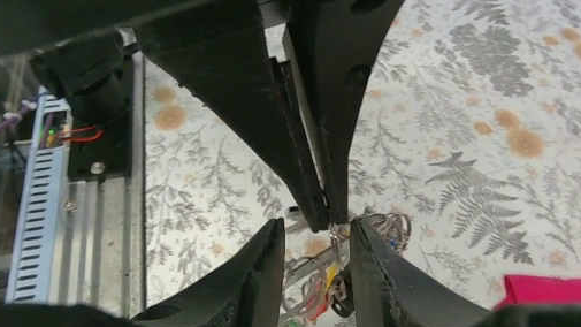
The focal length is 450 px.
Could you tell me how far to the left or right the red cloth located at x=525, y=289 is from the fingers? Answer in a sentence.
Measured sideways from the fingers, the position of the red cloth located at x=525, y=289 is 20.7 cm right.

Depth of the red cloth located at x=525, y=289 from the viewer? Answer in a sentence.
From the viewpoint of this photo, the red cloth located at x=525, y=289 is 45.2 cm away.

